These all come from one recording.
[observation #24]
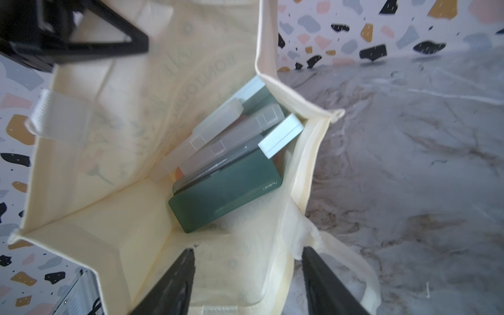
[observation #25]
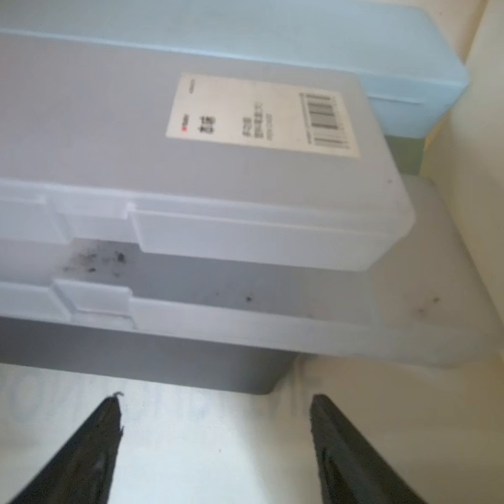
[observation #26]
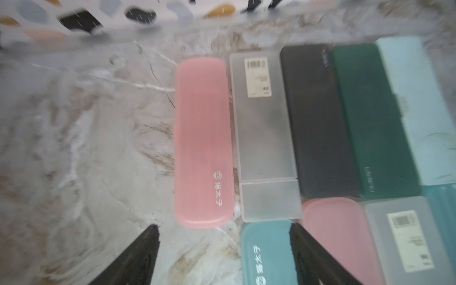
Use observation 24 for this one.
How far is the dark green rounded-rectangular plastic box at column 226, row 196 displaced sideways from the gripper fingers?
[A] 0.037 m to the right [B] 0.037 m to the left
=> B
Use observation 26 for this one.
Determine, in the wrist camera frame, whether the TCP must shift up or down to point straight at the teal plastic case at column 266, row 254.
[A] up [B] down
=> B
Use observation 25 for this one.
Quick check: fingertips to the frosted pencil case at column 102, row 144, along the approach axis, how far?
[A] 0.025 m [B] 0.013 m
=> A
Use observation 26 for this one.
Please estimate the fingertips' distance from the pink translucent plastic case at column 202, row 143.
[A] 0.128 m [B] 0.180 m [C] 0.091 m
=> A
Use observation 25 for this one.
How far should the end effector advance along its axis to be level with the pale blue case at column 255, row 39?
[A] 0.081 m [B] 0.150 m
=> A
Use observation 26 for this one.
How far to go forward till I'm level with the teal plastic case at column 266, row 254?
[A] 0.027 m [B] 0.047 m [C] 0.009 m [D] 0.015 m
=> B
